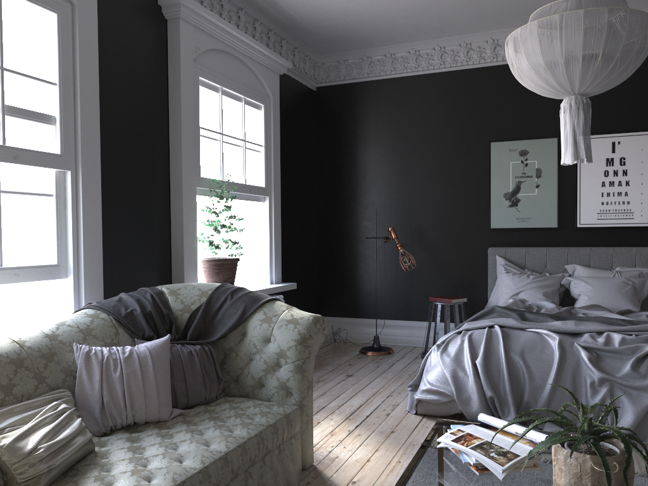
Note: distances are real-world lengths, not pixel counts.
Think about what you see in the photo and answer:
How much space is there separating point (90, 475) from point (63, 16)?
2.91 meters

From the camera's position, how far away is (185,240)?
15.9ft

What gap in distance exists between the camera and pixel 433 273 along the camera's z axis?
7.25 meters

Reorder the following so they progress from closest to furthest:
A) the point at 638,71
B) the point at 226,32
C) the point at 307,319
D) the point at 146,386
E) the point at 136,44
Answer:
the point at 146,386
the point at 307,319
the point at 136,44
the point at 226,32
the point at 638,71

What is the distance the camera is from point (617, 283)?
19.2 feet

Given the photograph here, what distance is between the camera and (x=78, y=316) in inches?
129

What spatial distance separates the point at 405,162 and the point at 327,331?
8.35 ft

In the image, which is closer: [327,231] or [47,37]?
[47,37]

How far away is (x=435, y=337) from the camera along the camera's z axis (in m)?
6.45

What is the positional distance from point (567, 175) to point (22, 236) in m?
5.73

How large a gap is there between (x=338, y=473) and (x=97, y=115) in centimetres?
289

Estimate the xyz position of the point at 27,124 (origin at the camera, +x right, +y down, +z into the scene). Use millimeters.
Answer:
(-1828, -797, 3459)

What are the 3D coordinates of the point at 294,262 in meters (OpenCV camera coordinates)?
(-0.38, 0.10, 7.17)

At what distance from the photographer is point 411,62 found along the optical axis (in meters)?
7.21

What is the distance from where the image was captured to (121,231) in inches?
170

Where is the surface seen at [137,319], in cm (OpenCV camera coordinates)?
(-115, 40, 344)

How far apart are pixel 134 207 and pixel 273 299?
1.50 metres

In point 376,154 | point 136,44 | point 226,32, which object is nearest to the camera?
point 136,44

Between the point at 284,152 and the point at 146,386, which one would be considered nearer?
the point at 146,386

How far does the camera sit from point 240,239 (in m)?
6.56

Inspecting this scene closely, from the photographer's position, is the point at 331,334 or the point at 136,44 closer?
the point at 136,44

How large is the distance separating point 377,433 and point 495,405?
886 millimetres

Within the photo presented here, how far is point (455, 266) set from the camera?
7138 mm
